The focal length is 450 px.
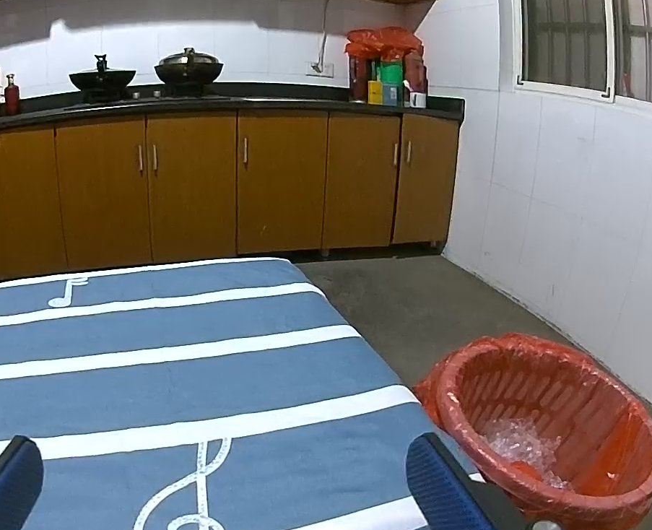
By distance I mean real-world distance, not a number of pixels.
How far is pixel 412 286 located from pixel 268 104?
3.349 ft

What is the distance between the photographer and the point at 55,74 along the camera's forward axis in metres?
1.81

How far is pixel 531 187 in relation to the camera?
183.6 cm

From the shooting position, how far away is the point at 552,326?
1.76 metres

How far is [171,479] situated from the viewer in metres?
0.28

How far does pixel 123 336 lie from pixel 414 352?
46.28 inches

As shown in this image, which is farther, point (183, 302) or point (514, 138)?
point (514, 138)

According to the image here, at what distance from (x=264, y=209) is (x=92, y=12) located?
1398 mm

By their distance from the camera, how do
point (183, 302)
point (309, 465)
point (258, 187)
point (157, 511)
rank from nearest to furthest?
point (157, 511) → point (309, 465) → point (183, 302) → point (258, 187)

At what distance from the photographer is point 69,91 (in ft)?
6.16

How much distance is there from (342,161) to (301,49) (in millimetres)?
812

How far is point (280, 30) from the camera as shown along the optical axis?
2.24m

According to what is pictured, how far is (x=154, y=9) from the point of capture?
192.6 cm

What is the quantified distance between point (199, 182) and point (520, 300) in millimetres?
1530

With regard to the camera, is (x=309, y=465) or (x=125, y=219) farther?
(x=125, y=219)

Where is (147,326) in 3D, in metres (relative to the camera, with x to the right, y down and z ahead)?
(-0.211, 0.071, 0.494)

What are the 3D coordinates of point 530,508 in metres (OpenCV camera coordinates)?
(0.183, 0.190, 0.303)

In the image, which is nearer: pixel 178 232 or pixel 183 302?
pixel 183 302

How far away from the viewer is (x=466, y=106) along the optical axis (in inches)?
85.13

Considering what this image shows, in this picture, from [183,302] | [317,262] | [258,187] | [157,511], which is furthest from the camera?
[317,262]

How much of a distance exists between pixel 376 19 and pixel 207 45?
3.426 ft

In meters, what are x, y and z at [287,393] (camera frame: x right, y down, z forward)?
(-0.034, 0.120, 0.404)

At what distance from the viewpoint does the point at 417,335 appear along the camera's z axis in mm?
1596
